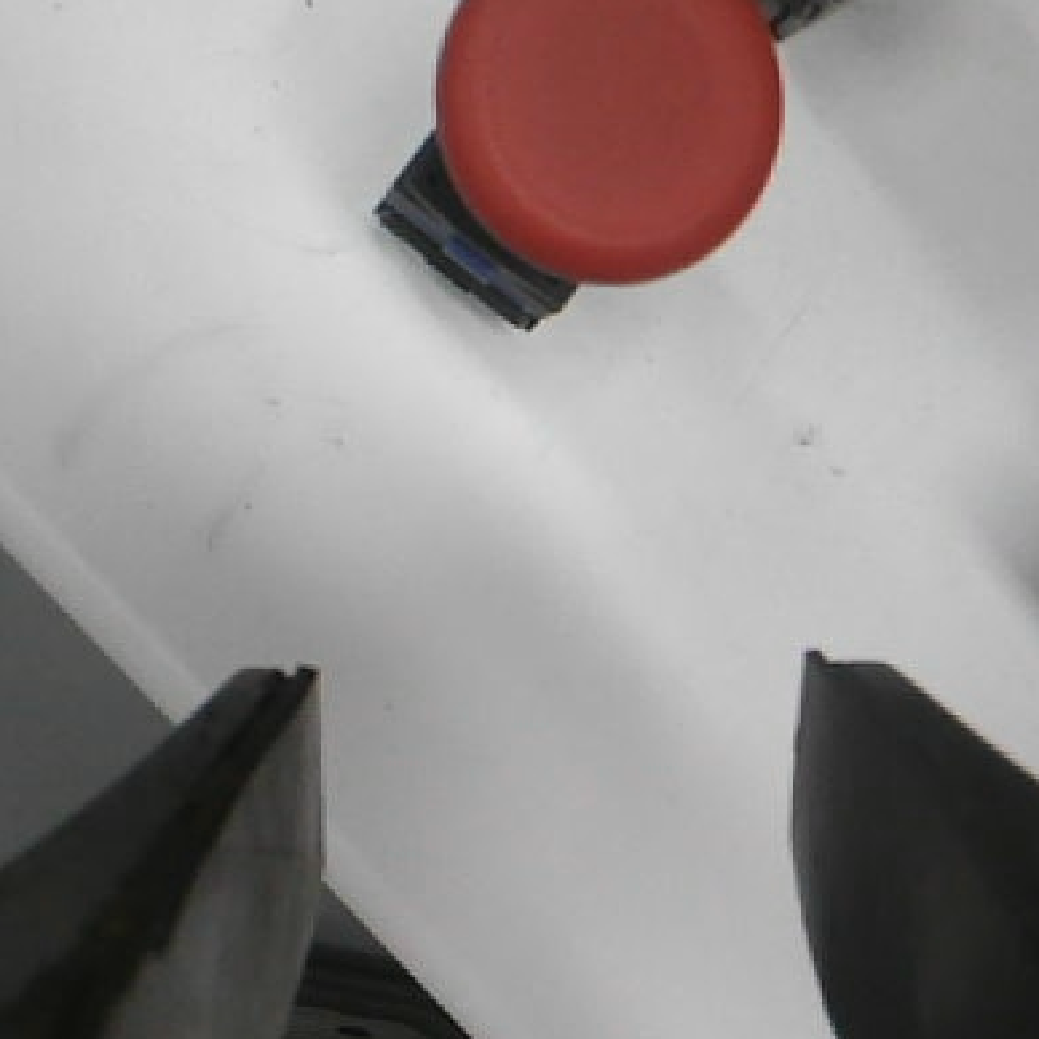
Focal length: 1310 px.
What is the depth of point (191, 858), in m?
0.09
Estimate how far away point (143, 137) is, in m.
0.20
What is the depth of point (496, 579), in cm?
21.5
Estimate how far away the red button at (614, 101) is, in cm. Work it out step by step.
Real size ≈ 3.8 cm
Edges: (437, 101), (780, 101)
Size in the image = 780 - 437 = 343 px
Distance = focal length × real size / size in the image = 1310 × 3.8 / 343 = 14.5 cm
